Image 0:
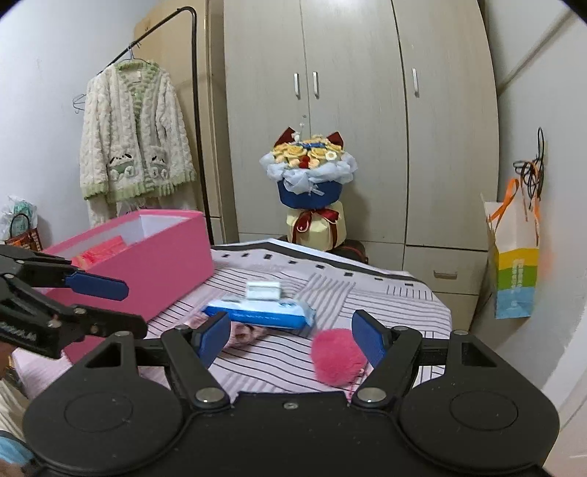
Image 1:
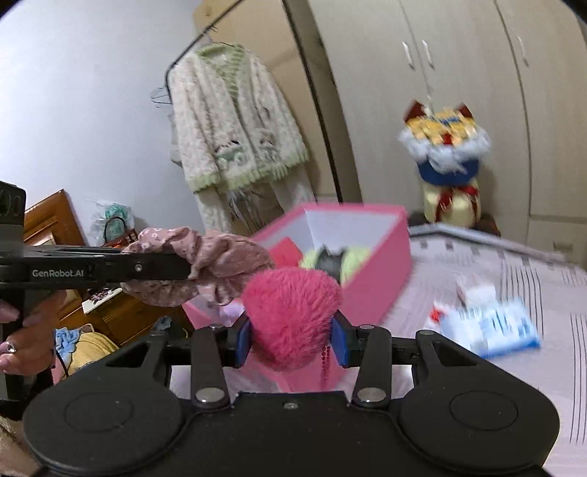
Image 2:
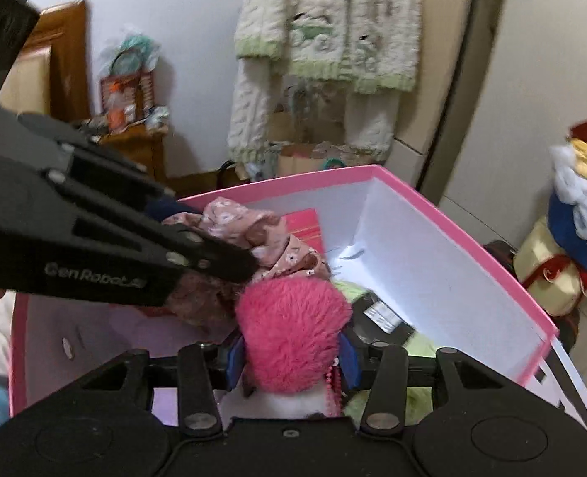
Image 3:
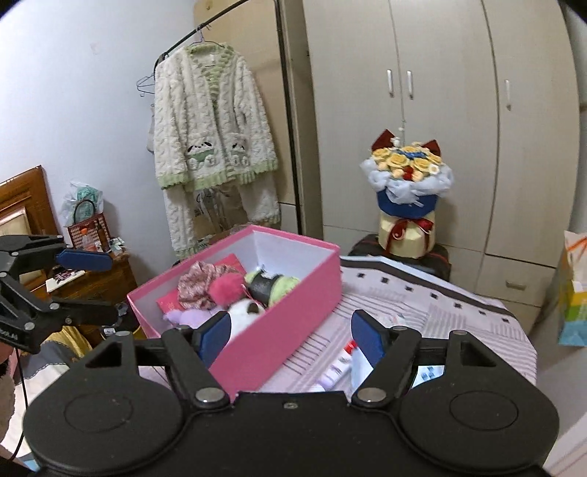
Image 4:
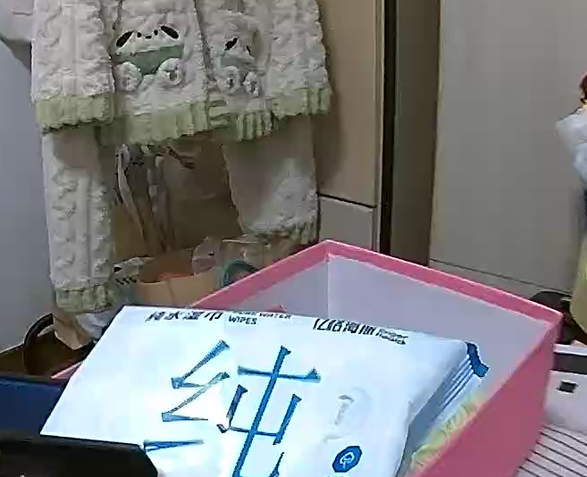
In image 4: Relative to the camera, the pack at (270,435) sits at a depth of 162 millimeters.
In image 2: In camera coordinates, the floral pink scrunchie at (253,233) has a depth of 157 millimeters.
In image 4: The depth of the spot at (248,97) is 1218 millimeters.
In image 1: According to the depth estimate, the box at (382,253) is 316 millimeters from the camera.
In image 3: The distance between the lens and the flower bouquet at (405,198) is 693 millimeters.
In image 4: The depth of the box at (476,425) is 325 millimeters.
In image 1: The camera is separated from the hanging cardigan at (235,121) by 1001 millimeters.
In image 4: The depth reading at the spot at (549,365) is 422 millimeters.
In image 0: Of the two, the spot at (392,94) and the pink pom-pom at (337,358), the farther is the spot at (392,94).
